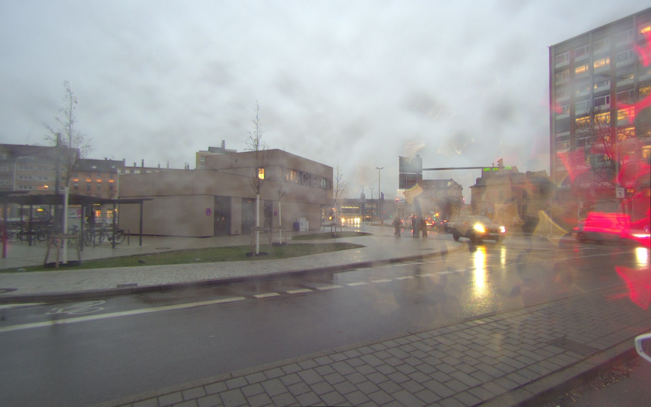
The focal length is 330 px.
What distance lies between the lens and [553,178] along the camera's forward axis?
7260 centimetres

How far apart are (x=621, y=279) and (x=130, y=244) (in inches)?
788

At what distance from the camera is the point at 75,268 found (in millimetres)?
9551

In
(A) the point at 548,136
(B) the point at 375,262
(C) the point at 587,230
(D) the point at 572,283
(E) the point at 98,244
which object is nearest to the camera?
(D) the point at 572,283

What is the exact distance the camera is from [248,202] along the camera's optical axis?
91.4 ft

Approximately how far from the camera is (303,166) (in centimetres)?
3614

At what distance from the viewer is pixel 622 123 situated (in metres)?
10.5

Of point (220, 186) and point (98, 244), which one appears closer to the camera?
point (98, 244)

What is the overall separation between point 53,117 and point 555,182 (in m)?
84.6

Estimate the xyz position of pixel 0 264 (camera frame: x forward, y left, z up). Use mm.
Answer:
(11221, 11021, -1871)

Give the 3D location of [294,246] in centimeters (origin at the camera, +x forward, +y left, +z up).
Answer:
(1692, 169, -198)

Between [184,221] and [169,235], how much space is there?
187 centimetres

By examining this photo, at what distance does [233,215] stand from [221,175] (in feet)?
10.2

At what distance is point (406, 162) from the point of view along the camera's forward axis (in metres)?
26.2

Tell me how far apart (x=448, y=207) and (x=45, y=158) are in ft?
243

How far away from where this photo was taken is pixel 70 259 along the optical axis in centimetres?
1134

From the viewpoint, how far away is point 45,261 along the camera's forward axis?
10947mm

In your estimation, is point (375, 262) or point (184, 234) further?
point (184, 234)

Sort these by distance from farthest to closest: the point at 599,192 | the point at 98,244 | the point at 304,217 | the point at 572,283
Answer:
1. the point at 304,217
2. the point at 599,192
3. the point at 98,244
4. the point at 572,283

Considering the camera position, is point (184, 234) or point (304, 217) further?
point (304, 217)

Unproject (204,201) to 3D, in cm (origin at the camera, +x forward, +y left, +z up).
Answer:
(2312, 853, 29)

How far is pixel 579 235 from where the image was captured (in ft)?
75.1

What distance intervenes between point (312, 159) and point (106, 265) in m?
29.1
